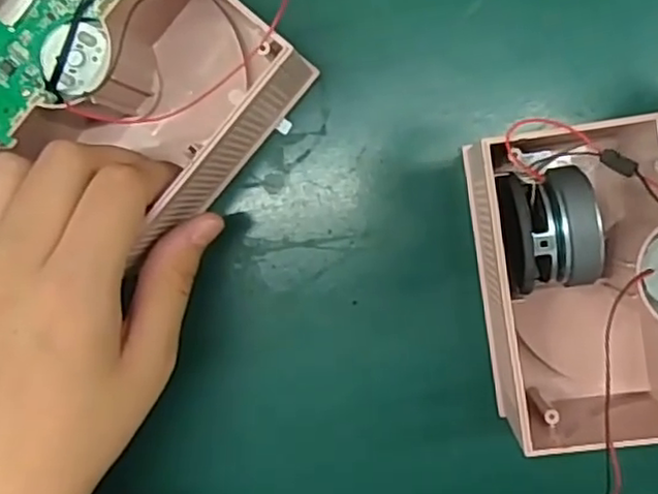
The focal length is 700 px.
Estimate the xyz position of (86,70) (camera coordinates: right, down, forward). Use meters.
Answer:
(-0.081, -0.060, 0.233)

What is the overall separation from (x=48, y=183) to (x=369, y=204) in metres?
0.114

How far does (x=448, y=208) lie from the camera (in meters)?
0.267

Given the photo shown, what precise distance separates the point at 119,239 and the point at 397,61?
122 millimetres

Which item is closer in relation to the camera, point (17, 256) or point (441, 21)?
point (17, 256)

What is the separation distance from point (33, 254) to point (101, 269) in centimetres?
1.9

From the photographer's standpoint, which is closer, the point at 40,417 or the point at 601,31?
the point at 40,417

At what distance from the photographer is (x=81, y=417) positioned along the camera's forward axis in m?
0.213

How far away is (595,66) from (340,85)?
95mm

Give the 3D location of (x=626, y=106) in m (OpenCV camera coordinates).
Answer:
(0.111, -0.053, 0.253)

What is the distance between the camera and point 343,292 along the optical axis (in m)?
0.270

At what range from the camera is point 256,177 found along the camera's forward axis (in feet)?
0.885

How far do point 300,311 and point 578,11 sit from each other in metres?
0.154

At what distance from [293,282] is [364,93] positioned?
0.077m

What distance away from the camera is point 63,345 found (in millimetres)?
201

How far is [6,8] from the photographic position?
23.4 centimetres

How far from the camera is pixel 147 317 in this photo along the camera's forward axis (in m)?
0.227

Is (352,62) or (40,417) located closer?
(40,417)

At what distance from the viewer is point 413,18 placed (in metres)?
0.257

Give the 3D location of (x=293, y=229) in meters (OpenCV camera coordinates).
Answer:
(-0.013, -0.008, 0.269)

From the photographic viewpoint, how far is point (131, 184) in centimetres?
21.2
